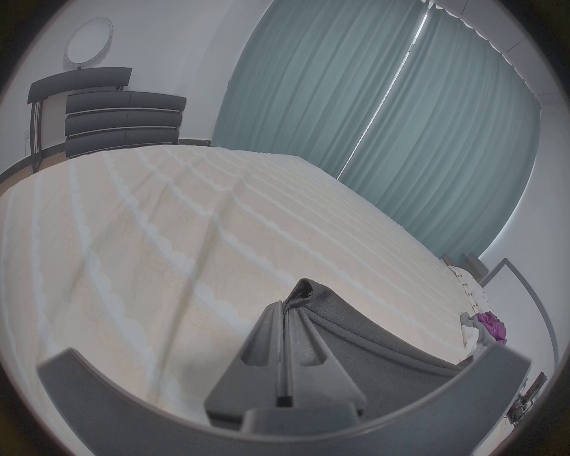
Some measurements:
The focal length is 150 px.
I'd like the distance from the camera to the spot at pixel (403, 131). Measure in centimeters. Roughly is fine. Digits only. 90
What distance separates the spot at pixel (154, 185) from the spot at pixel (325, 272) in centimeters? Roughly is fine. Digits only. 31
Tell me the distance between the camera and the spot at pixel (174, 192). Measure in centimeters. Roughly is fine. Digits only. 21
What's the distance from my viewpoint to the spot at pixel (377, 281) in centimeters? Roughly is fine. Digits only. 27
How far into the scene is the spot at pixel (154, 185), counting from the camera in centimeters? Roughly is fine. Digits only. 20
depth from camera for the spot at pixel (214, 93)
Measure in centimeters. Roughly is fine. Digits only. 135
